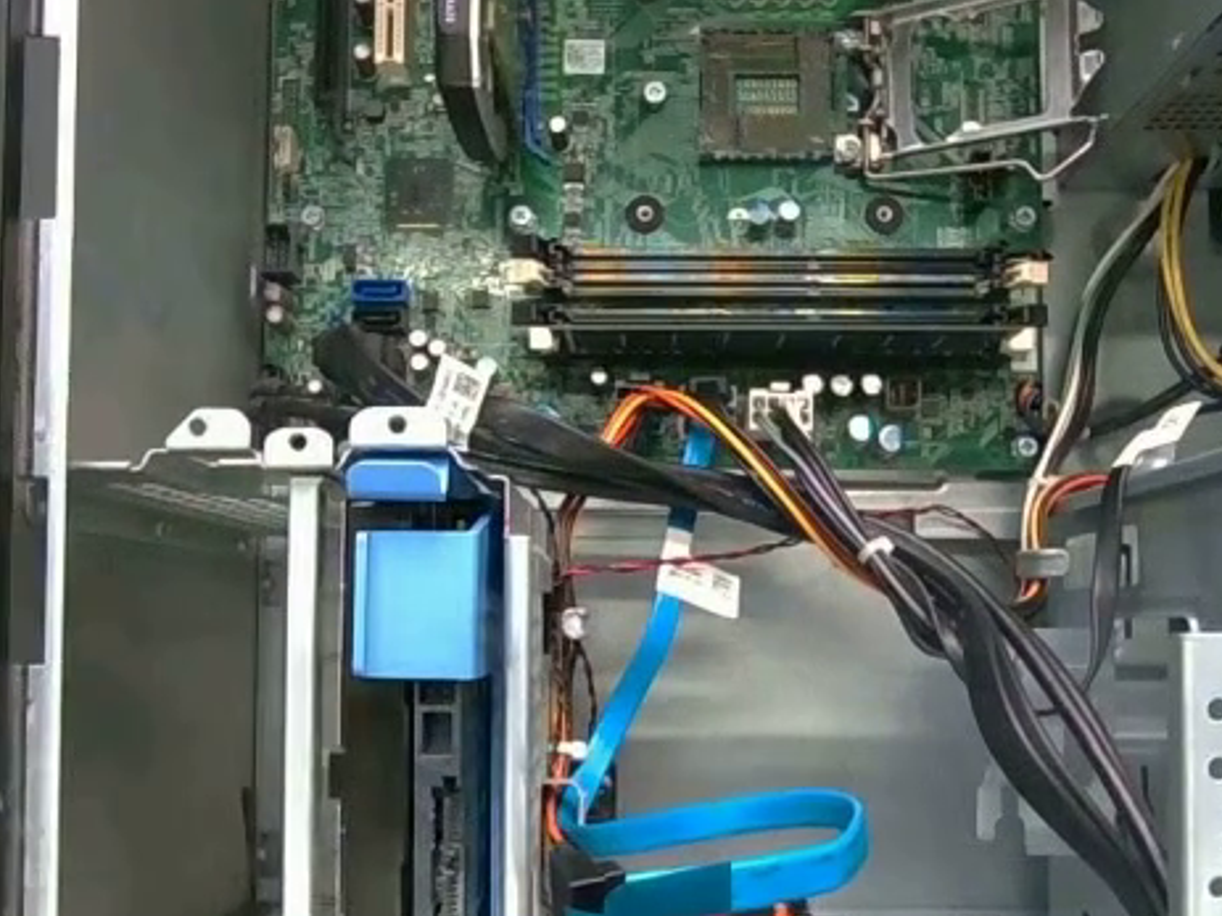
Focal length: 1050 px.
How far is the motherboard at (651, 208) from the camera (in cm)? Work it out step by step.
Physical size ~ 24.3 cm
Edge pixels: (270, 208), (1043, 208)
Size in pixels = 1043 - 270 = 773 px
Depth = focal length * physical size / size in pixels = 1050 * 24.3 / 773 = 33.0 cm
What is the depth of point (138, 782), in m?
0.246
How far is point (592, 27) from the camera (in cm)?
33.1
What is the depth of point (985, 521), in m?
0.330
